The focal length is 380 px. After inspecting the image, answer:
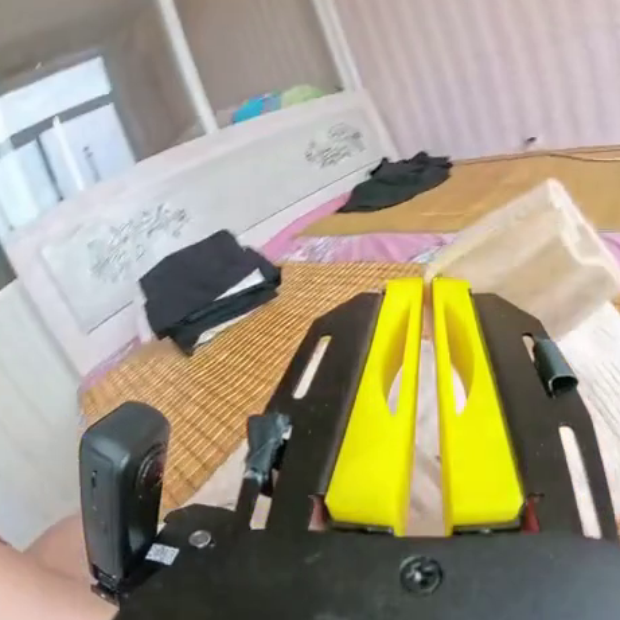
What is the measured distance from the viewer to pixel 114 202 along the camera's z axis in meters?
1.241

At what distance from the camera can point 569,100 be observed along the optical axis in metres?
1.132

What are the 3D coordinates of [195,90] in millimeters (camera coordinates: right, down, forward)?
(-514, -860, 1391)

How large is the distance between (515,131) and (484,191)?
56.3 centimetres

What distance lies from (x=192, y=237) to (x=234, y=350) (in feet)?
2.165

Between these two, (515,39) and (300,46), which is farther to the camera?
(300,46)

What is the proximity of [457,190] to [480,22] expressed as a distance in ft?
2.684

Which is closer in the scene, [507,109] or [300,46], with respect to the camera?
[507,109]

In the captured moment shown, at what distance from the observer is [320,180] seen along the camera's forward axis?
1685 mm

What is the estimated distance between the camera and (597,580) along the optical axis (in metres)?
0.035

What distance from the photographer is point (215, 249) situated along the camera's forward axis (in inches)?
38.94

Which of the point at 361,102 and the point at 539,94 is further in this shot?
the point at 361,102

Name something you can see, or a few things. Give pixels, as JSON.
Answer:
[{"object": "sweater", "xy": [611, 402]}, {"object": "sleeve cuff", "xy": [534, 258]}]

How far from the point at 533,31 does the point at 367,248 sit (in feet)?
3.824

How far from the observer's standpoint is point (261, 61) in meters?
2.006

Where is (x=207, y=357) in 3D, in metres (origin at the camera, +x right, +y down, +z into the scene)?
(-0.252, 0.114, 0.928)

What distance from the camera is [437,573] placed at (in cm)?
4.6

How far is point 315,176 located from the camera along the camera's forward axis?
5.469ft
